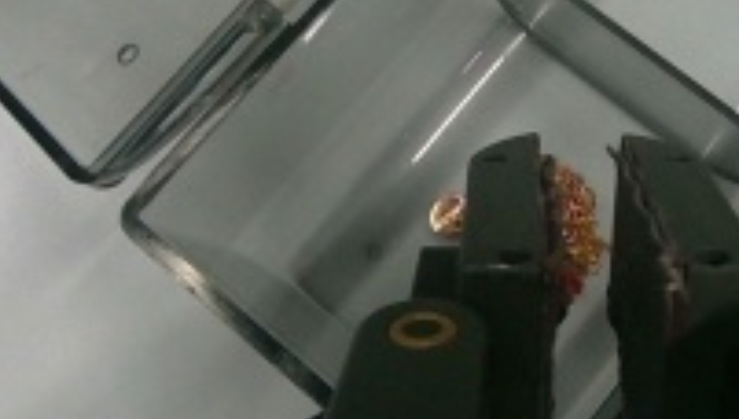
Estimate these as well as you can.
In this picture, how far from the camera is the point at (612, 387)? Roughly 12.4 cm.
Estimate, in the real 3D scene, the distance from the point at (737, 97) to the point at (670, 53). That's roughly 1.4 cm.
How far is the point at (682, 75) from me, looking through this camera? The point at (682, 75) sits about 10.8 cm away.
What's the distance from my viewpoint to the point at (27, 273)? Roughly 15.0 cm.
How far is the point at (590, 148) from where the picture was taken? It's 13.2 cm away.
